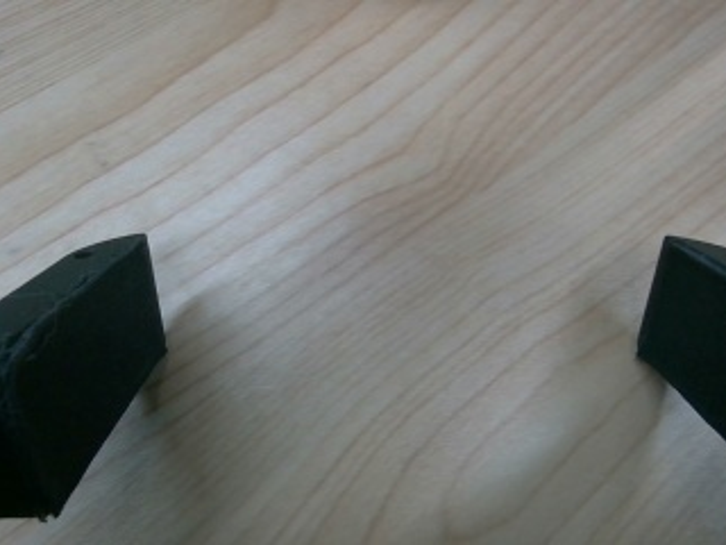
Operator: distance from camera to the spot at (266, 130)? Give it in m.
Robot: 0.124 m
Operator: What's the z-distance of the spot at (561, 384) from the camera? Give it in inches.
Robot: 4.0 in
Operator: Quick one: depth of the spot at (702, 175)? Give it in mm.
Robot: 119 mm
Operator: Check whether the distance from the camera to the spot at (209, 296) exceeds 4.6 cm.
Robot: Yep
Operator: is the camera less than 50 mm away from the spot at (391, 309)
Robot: Nope
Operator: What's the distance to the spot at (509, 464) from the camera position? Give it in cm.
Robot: 9.5 cm
